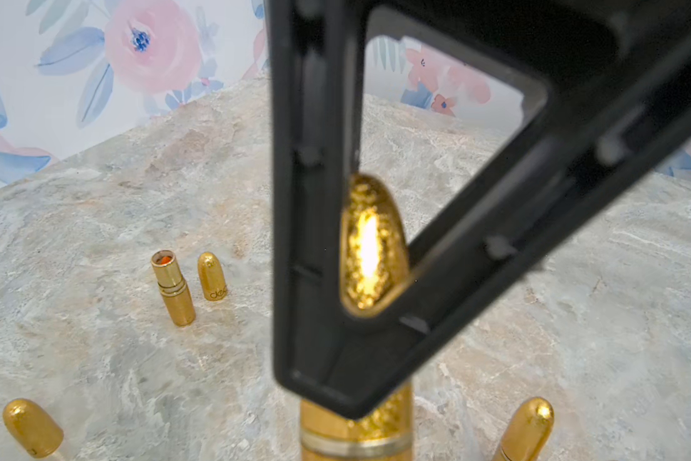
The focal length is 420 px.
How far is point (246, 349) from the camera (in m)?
0.32
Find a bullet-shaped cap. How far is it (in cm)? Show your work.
Location: (29, 422)
Opposite edges: (9, 402), (54, 451)
Span in the image = √((54 − 9)² + (451 − 402)²) = 67 px
Physical span ≈ 4.0 cm
Depth = focal length × physical span / span in the image = 420 × 4.0 / 67 = 25.1 cm
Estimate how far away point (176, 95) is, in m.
0.62
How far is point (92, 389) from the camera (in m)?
0.29
